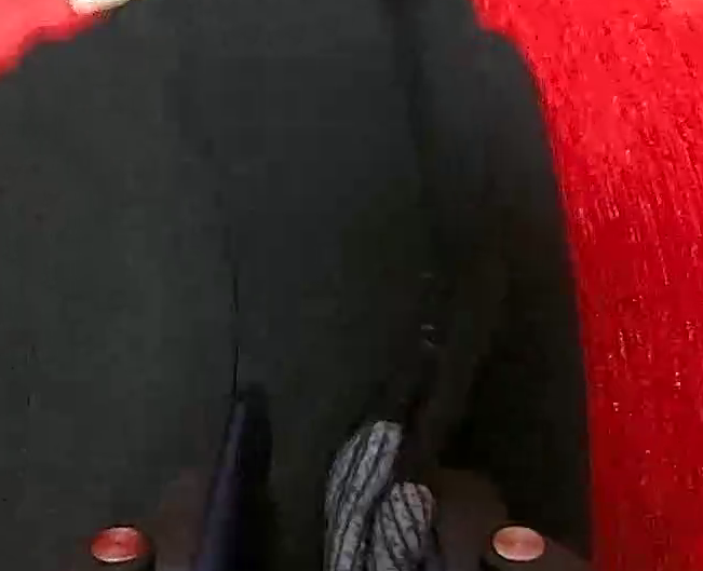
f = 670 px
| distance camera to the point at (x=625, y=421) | 6 in. |
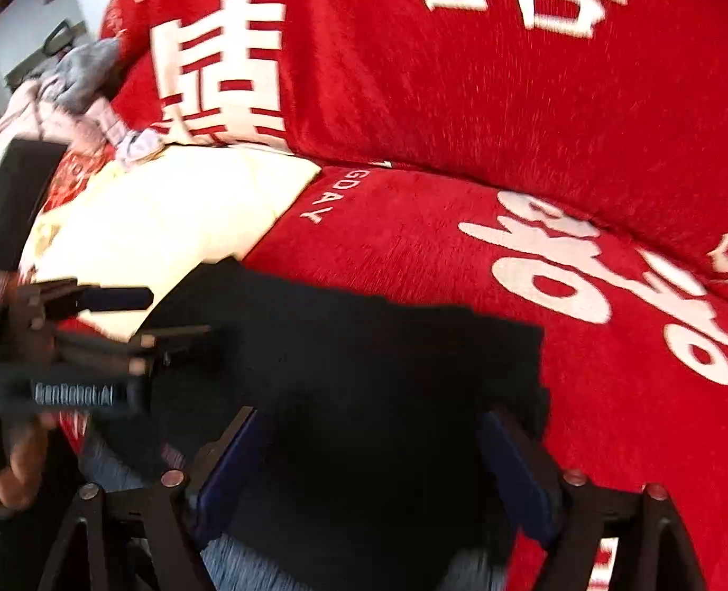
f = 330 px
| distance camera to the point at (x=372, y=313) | 7 in. |
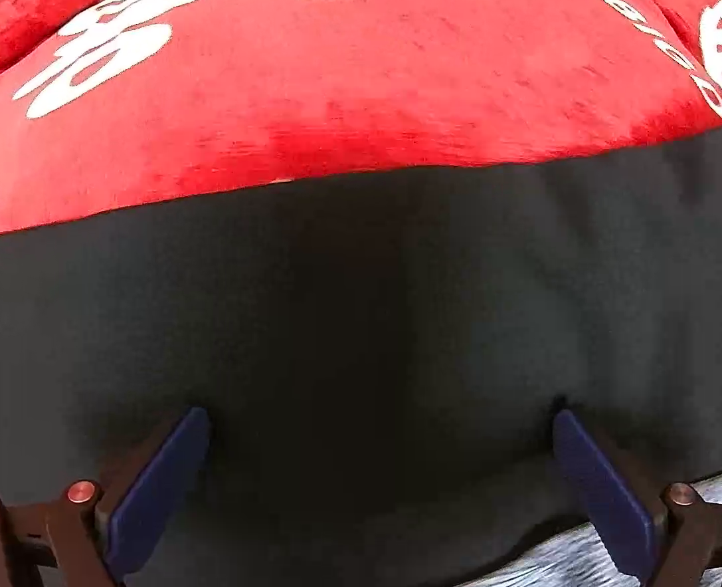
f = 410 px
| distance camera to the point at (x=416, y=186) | 5 in. |
